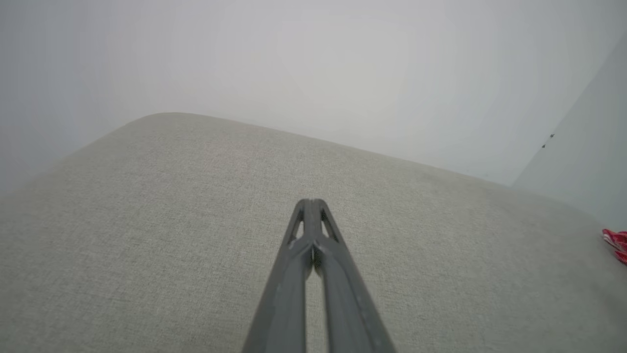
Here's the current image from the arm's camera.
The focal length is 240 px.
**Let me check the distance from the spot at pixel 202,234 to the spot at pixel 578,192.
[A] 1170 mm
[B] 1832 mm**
A

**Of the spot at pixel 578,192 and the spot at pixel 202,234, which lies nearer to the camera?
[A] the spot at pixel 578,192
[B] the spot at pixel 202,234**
B

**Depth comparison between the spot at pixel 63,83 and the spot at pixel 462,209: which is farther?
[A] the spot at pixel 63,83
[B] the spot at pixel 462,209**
A

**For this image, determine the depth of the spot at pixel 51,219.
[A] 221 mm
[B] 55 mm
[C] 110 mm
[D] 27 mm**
A

